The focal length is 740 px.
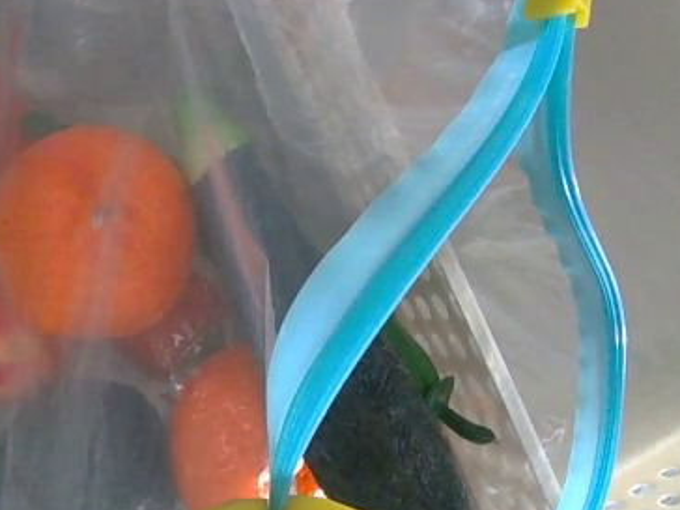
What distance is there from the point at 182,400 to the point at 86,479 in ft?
0.140

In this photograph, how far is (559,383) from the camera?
1.047 ft

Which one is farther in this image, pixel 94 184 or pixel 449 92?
pixel 449 92

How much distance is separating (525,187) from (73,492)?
21.7 centimetres

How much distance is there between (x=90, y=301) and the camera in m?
0.206

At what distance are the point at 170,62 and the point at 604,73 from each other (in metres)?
0.195

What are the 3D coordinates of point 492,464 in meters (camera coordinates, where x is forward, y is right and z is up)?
(0.258, 0.052, -0.072)

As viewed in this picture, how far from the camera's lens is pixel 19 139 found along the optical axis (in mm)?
259

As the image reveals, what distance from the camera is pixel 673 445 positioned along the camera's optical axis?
32.5 cm

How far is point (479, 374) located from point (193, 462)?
90 mm

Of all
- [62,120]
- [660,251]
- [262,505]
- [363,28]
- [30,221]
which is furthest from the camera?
[660,251]

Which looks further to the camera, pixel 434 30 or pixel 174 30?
pixel 434 30

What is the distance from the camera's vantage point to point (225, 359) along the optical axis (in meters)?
0.218

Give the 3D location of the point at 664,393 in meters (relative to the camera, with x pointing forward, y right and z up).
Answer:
(0.334, 0.140, -0.060)

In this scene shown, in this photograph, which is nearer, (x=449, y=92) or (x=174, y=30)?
(x=174, y=30)

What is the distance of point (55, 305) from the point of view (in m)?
0.206

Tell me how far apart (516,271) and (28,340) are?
0.199 meters

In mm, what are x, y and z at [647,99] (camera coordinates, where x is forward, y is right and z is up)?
(347, 138, 70)

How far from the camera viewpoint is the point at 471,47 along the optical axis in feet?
1.031

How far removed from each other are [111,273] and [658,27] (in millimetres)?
281

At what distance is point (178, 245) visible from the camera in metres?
0.213

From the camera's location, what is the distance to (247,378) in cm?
21.4

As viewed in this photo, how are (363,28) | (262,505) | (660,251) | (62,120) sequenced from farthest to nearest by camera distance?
(660,251), (363,28), (62,120), (262,505)
